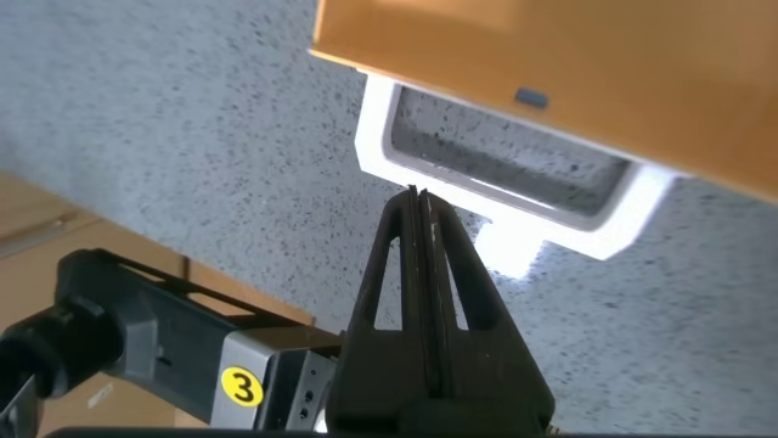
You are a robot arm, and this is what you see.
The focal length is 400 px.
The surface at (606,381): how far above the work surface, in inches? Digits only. 0.0
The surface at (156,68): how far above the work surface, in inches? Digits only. 0.0
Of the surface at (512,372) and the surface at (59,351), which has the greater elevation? surface at (512,372)
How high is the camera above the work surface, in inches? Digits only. 9.1
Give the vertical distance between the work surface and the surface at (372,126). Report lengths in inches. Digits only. 1.4
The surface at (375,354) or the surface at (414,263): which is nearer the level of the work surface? surface at (414,263)
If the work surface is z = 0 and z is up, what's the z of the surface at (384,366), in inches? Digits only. 7.1
